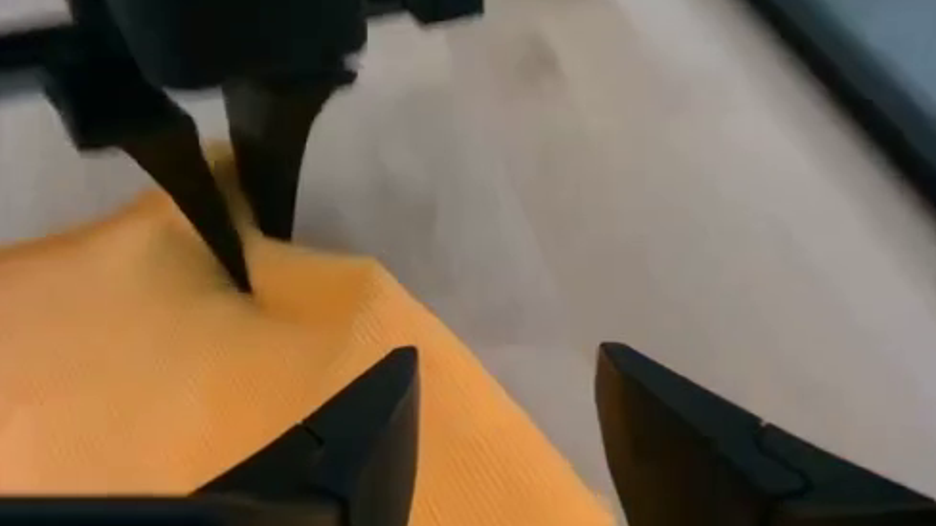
**Question:** What move in the plane normal to the approach direction makes the tool tip face the orange towel @ (64, 375) head-on, in cm? Roughly is fine. Format: JSON Count right and down as positive.
**Answer:** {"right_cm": -14, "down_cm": 5}

**Question:** Estimate the distance between the camera and the orange towel @ (64, 375). Measure in cm. Roughly is fine. Format: JSON
**Answer:** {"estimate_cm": 20}

